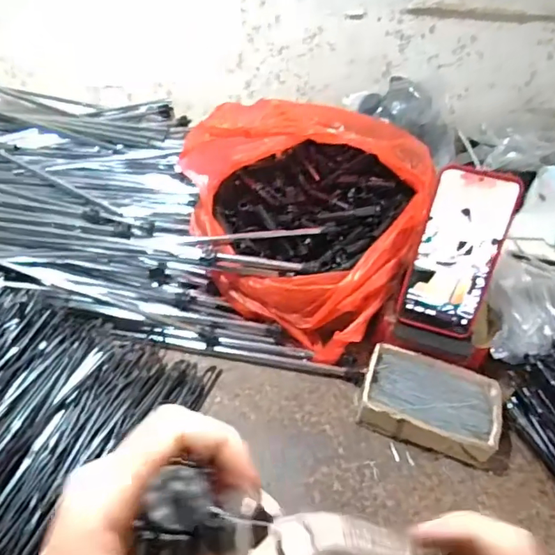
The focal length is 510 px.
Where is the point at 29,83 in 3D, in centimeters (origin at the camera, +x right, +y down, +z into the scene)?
(-38.4, -29.9, 77.8)

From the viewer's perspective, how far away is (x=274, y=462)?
474mm

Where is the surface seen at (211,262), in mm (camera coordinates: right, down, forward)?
(-70, -15, 537)

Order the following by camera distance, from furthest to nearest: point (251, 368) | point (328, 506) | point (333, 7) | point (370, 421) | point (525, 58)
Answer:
point (525, 58)
point (333, 7)
point (251, 368)
point (370, 421)
point (328, 506)

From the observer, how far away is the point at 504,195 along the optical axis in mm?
504

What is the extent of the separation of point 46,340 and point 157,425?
0.357 metres

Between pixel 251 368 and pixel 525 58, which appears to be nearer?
pixel 251 368

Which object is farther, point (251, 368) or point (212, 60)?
point (212, 60)

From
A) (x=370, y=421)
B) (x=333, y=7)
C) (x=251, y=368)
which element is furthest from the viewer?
(x=333, y=7)

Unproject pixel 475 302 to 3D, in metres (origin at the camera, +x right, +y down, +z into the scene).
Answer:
(0.200, 0.026, 0.527)

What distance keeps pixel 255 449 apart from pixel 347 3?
616mm

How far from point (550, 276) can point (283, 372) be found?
399 mm

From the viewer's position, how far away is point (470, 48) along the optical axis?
31.36 inches

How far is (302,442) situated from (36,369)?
0.861 ft

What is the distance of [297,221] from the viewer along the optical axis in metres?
0.593

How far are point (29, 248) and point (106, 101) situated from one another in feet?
1.112

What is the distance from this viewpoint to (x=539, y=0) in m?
0.756

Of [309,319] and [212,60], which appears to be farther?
[212,60]

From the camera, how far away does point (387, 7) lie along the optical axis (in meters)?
0.746

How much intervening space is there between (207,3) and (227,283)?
1.407ft

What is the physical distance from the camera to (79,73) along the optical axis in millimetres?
788

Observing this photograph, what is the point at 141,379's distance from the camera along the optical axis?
49.8cm

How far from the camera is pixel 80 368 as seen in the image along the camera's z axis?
47.4 centimetres
